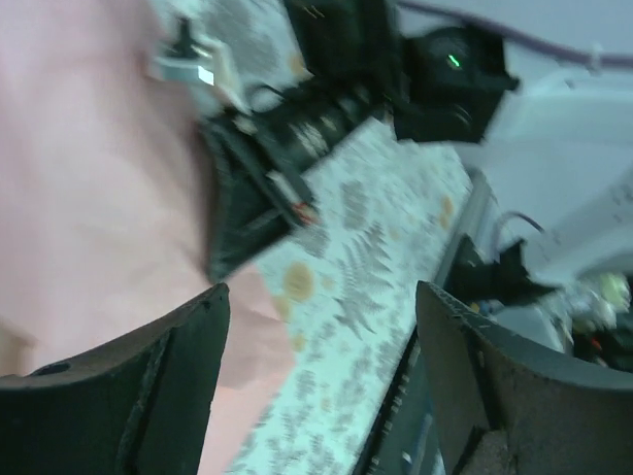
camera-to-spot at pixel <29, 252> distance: 9.6 inches.
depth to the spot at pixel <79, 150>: 10.9 inches.
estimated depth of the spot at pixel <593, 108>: 10.8 inches.
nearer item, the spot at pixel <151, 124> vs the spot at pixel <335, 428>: The spot at pixel <151, 124>.
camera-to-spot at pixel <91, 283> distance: 10.5 inches.
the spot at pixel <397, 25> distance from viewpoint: 10.3 inches.
